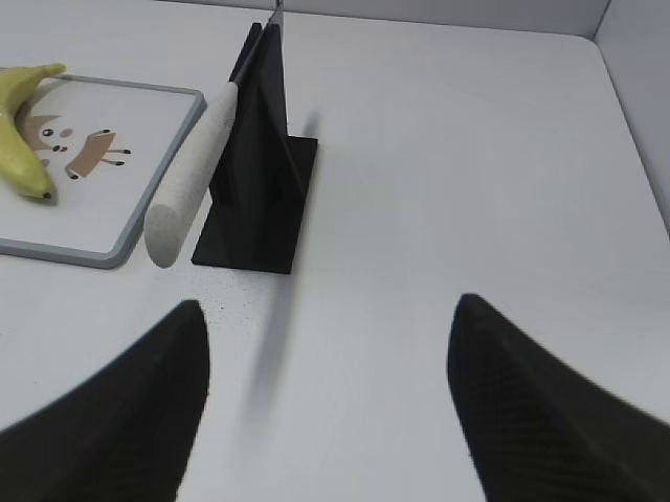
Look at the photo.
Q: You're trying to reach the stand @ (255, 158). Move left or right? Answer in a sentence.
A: To bring the tool in line with the stand @ (255, 158), nudge it left.
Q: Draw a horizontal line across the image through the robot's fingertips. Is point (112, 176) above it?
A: Yes.
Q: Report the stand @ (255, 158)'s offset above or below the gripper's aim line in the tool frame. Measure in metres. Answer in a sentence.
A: For the arm to point straight at the stand @ (255, 158), its up/down shift in the gripper's own frame is 0.033m down.
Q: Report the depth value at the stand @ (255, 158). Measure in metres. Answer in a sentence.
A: Relative to the camera, the stand @ (255, 158) sits at a depth of 0.375m.
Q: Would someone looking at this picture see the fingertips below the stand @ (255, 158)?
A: Yes.
